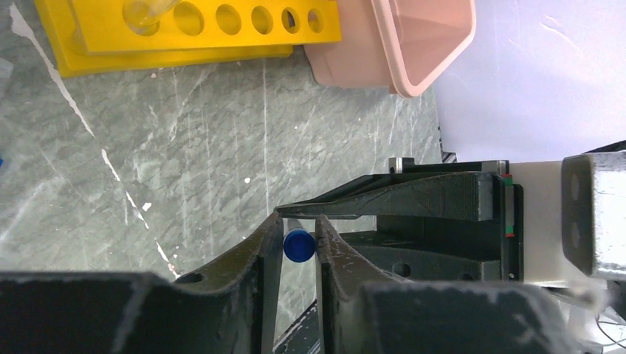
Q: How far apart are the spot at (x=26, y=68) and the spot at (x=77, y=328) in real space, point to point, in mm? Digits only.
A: 288
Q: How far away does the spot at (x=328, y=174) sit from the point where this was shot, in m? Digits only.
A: 0.472
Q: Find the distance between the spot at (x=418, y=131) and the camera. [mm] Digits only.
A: 648
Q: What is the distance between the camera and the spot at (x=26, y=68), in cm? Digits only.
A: 23.0
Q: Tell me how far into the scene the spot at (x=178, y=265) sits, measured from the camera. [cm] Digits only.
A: 32.8
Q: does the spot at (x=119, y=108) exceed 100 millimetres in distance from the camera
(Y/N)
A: Y.
